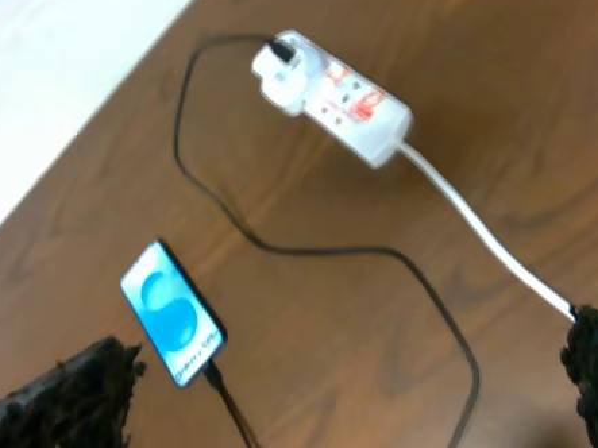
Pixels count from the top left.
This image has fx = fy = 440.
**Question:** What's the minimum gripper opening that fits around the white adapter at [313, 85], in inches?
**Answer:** About 2.6 in

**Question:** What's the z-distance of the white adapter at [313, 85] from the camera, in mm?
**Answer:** About 447 mm

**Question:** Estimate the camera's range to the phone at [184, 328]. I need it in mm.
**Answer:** About 458 mm

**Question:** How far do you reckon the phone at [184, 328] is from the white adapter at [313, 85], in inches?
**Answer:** About 11.3 in

